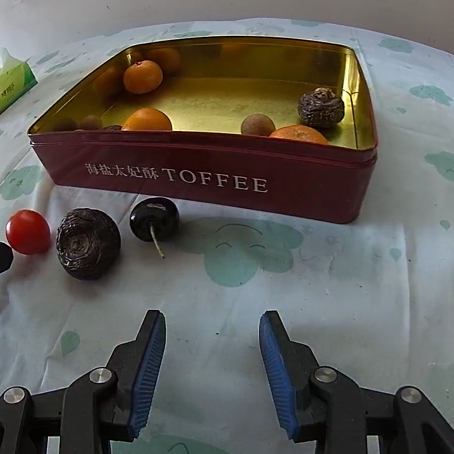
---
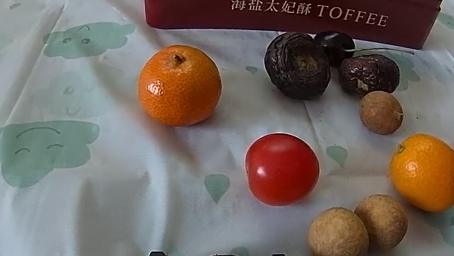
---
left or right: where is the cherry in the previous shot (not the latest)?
Left

